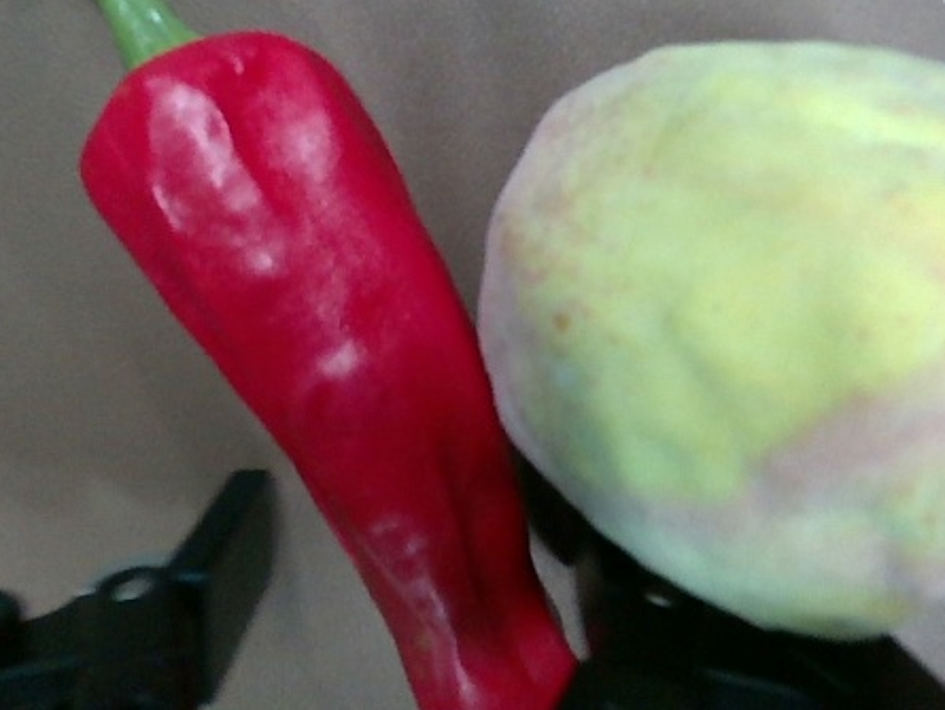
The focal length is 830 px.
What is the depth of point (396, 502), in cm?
11.3
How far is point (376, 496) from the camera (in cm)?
11.3
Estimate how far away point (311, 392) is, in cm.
11.0
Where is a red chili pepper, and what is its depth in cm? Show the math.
Location: (238, 166)
Edges: (209, 351), (416, 218)
Apparent size = sqrt((416 - 209)^2 + (351 - 218)^2) = 246 px
Physical size ≈ 3.4 cm
Depth = focal length * physical size / apparent size = 830 * 3.4 / 246 = 11.5 cm
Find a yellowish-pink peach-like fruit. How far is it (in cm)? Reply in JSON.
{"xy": [795, 279], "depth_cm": 7.4}
